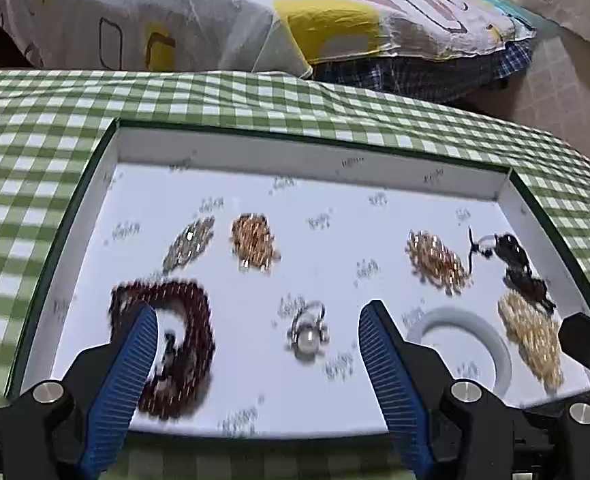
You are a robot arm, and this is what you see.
Query: depth of the spot at (22, 196)
(Unit: centimeters) Write numbers in words.
Result: twenty-four centimetres
Query: depth of the spot at (549, 70)
(Unit: centimeters) Write numbers in words.
Result: one hundred thirty-nine centimetres
Query: Camera distance of the spot at (357, 433), in centimeters? Write numbers in words.
Result: fifteen centimetres
Query: The spot at (11, 151) — depth, in centimeters? Write numbers in words.
Result: twenty-seven centimetres
Query: So how far is the spot at (443, 38) from the spot at (11, 151), in centimeters? Write numbers in words.
Result: eighty-six centimetres
Query: Roughly how far is the spot at (357, 433) from the spot at (549, 70) in the actual scene, in centimeters? Write numbers in words.
Result: one hundred seventy-eight centimetres
Query: Need the farther of the spot at (428, 196) and the spot at (443, 38) from the camera.
Result: the spot at (443, 38)
